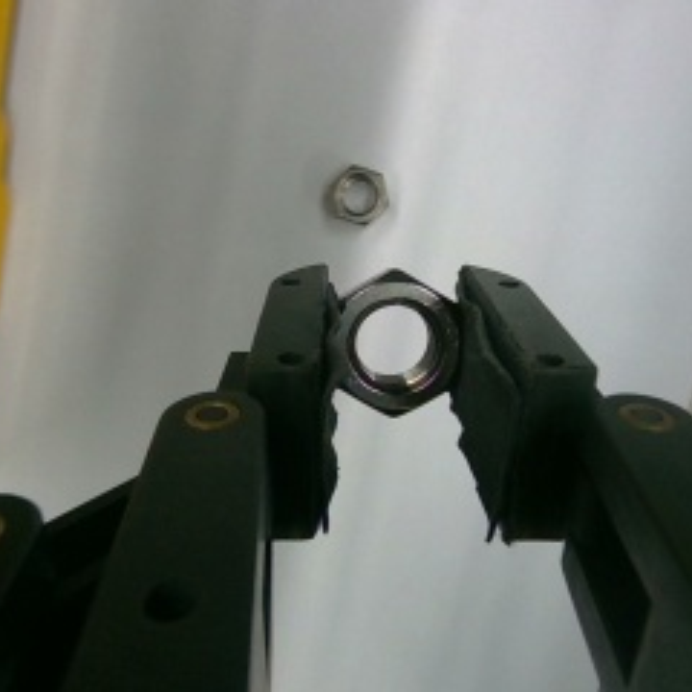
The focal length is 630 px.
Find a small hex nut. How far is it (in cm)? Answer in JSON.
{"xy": [358, 188], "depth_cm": 24.5}
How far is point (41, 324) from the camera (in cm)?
25.7
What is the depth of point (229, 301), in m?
0.25
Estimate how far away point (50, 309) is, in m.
0.26
